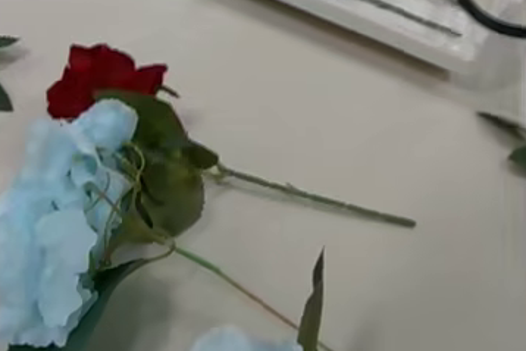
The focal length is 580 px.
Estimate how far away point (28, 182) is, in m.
0.347
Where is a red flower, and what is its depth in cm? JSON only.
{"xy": [105, 74], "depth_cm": 42.6}
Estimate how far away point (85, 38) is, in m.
0.551
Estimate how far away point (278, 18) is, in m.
0.679
